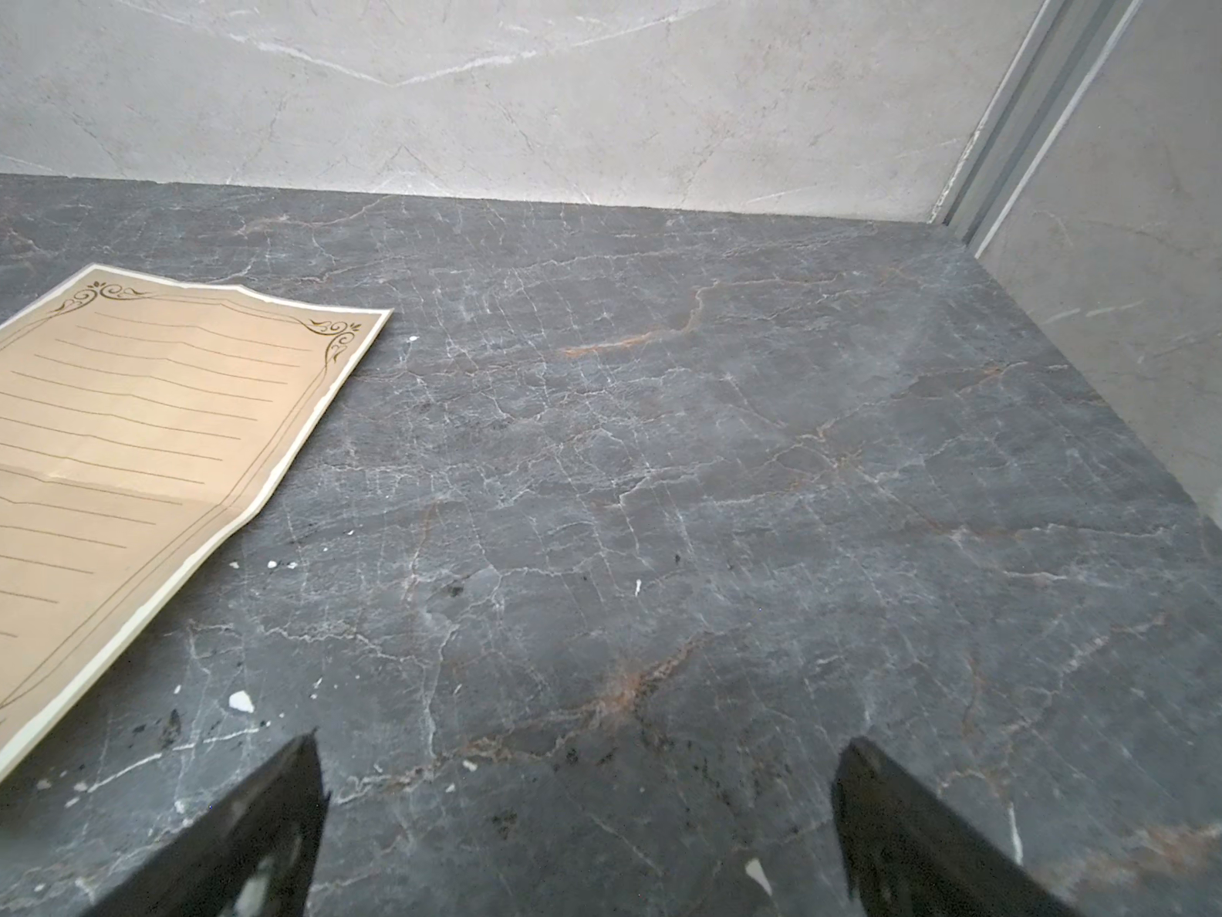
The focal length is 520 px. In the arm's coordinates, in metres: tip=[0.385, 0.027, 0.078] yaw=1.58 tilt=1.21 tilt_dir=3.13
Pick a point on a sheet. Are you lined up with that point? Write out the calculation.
Sheet: at (77, 455)
Where the gripper would land if it went straight down: (563, 834)
Offset right in the image ≈ -0.209 m
Offset up in the image ≈ 0.128 m
Image right, in the arm's axes = (cos(yaw), sin(yaw)) = (cos(1.58), sin(1.58)) = (-0.009, 1.000)
Image up, in the arm's axes = (-sin(yaw), cos(yaw)) = (-1.000, -0.009)
Move = offset right · image right + offset up · image up = -0.209 · (-0.009, 1.000) + 0.128 · (-1.000, -0.009) = (-0.126, -0.210) m
Target = tip + move = (0.385, 0.027) + (-0.126, -0.210) = (0.259, -0.183) m
Distance to move = √((-0.126)² + (-0.210)²) = 0.245 m
Lined up (within 0.02 m)? 0.245 ≥ 0.02, so no
